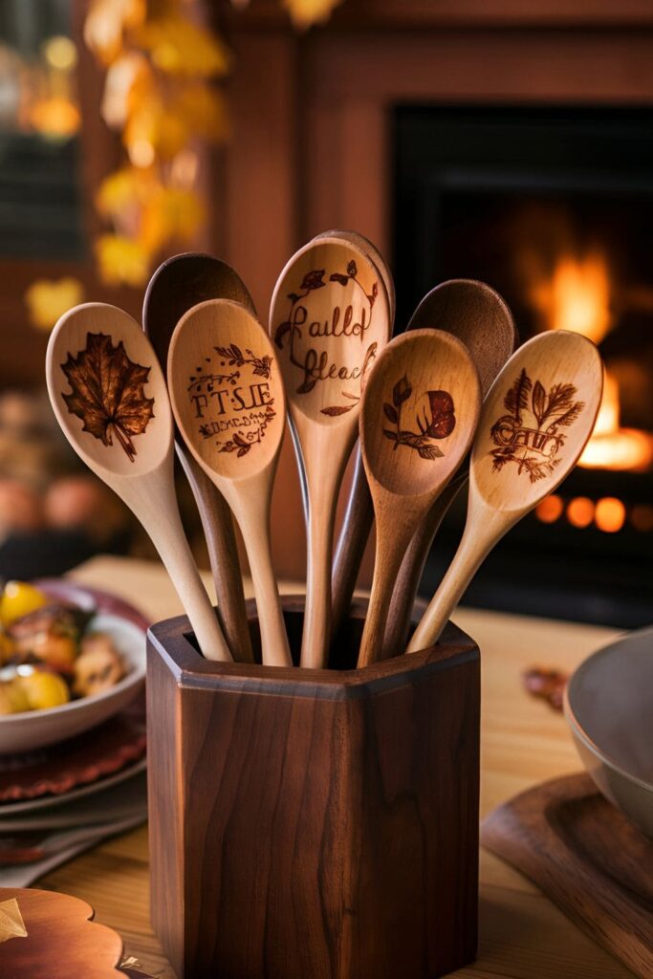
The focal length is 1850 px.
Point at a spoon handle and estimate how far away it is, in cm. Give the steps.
Position in the image: (320, 542)
Edge pixels: (315, 667), (326, 439)
Apparent span = √((326 - 315)² + (667 - 439)²) = 228 px
Physical span ≈ 11.7 cm
Distance = focal length · physical span / apparent span = 1850 · 11.7 / 228 = 94.9 cm
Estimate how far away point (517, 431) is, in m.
0.921
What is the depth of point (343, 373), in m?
0.940
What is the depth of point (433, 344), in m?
0.888
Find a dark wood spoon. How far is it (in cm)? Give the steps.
Position in the image: (210, 505)
Edge pixels: (181, 255), (234, 658)
Apparent span = √((234 - 181)² + (658 - 255)²) = 406 px
Physical span ≈ 21.1 cm
Distance = focal length · physical span / apparent span = 1850 · 21.1 / 406 = 96.1 cm
